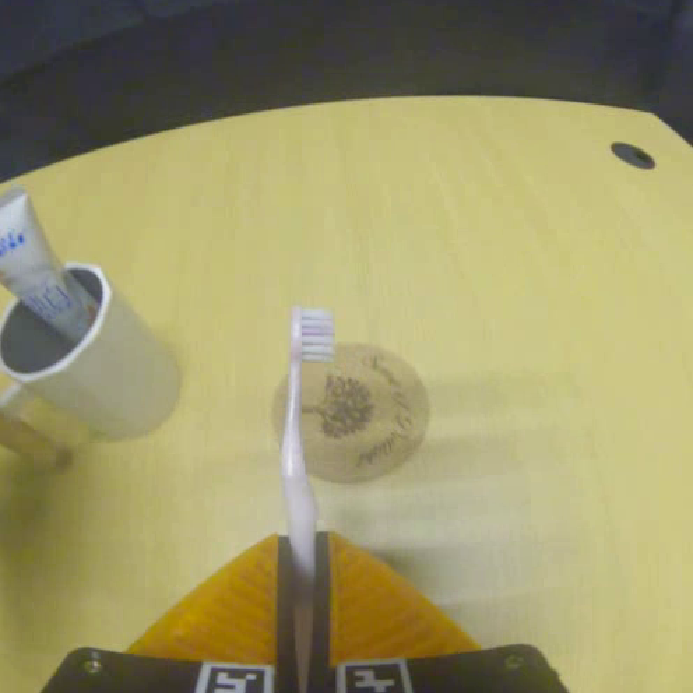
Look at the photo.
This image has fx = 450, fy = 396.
[request] For a two-finger grasp, how wide is the round cork coaster?
[reply] 7.7 centimeters
